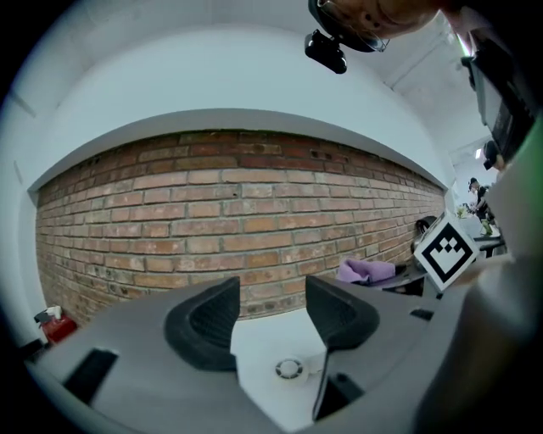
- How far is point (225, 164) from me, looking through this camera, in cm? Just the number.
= 42.1
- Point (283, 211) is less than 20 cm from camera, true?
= No
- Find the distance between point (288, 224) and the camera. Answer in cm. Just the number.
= 44.5
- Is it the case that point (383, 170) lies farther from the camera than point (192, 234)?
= Yes
